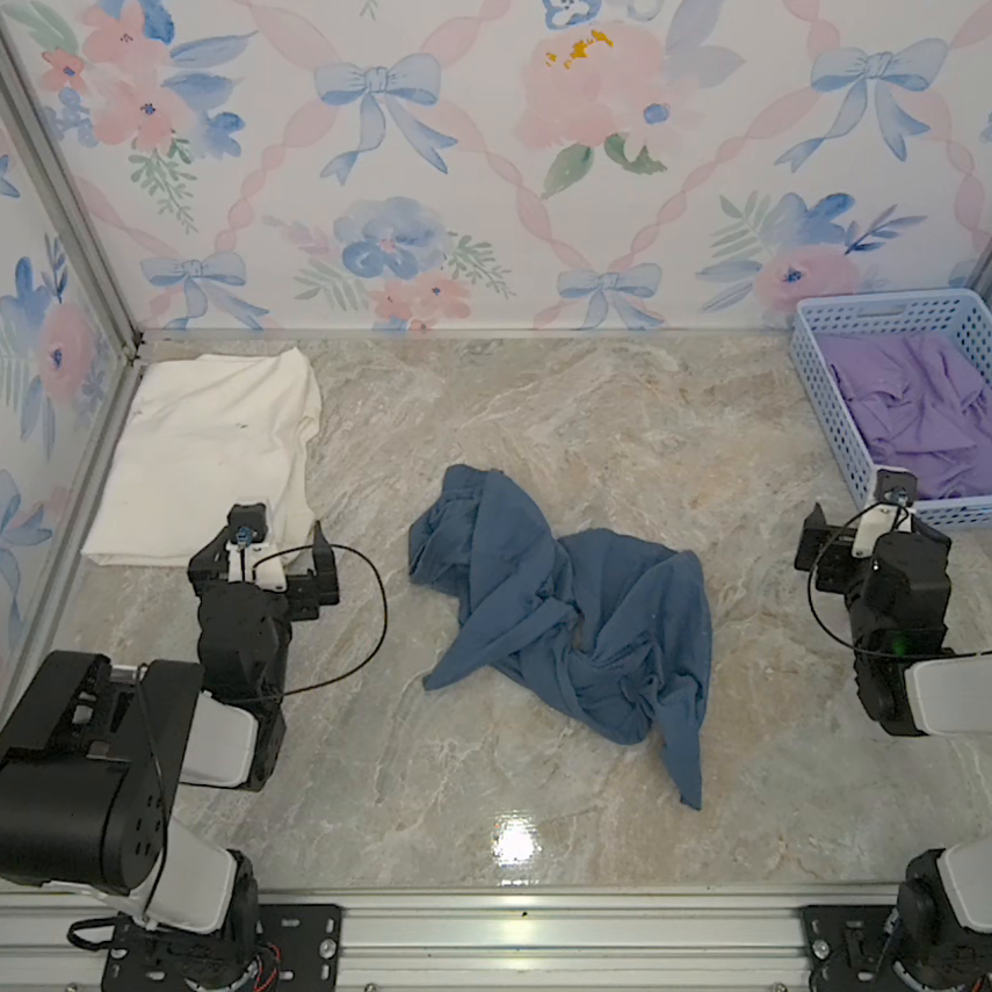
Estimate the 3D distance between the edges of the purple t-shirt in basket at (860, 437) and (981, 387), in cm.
20.4
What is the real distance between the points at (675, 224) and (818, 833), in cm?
72.1
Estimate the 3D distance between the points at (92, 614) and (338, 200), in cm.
57.0
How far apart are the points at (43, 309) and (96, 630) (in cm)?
40.4
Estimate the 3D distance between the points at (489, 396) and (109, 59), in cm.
59.3
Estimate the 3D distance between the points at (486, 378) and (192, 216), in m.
0.439
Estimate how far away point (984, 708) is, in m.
0.608
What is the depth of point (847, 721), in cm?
88.8
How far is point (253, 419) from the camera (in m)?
1.107
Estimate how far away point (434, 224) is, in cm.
112.7
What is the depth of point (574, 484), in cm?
107.6
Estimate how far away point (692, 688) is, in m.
0.847
